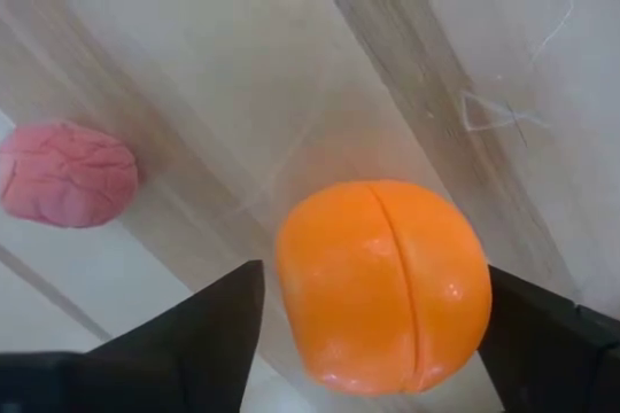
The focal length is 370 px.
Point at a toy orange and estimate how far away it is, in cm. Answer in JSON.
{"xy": [382, 264], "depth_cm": 7.4}
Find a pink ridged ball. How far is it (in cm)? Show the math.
Pixel: (68, 173)
Edge pixels: (68, 122), (68, 226)
Size in the image = 226 - 122 = 104 px
Actual size: about 2.7 cm
Depth = focal length * actual size / size in the image = 370 * 2.7 / 104 = 9.6 cm
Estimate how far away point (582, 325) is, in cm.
6.5
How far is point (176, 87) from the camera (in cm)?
10.0
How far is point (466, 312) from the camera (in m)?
0.08
